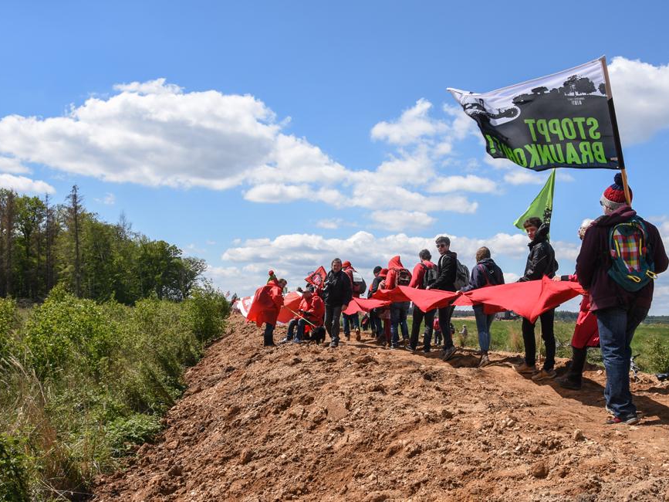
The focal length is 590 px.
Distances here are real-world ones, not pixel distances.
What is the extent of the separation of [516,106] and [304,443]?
4.35 metres

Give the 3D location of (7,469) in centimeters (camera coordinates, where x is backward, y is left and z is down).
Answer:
(-609, 333, 223)

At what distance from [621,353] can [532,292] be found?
7.74 feet

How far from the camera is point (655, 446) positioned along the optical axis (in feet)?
13.9

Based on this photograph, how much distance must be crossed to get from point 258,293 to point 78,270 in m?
61.3

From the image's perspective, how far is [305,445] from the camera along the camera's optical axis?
5573 mm

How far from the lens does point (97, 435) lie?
7.98 meters

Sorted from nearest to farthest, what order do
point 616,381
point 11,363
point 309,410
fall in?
point 616,381 → point 309,410 → point 11,363

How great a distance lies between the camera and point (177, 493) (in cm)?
604

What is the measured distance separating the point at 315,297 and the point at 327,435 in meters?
7.50

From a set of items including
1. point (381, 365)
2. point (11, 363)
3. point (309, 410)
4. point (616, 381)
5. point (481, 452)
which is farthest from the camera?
point (11, 363)

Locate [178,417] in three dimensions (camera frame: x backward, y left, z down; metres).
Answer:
(-9.51, 2.49, 2.66)

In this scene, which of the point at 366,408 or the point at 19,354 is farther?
the point at 19,354

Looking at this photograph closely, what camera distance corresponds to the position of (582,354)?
6748 millimetres

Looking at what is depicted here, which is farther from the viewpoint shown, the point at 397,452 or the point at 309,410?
the point at 309,410

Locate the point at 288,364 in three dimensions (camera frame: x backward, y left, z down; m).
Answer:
(-9.19, 0.70, 1.75)

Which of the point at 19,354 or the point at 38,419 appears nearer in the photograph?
the point at 38,419

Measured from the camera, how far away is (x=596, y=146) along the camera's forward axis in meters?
5.91

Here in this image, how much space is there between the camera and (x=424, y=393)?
5.92 metres

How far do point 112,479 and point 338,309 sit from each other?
5709 mm

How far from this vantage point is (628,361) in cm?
522

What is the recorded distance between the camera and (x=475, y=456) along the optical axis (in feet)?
13.7

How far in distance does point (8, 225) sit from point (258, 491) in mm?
69343
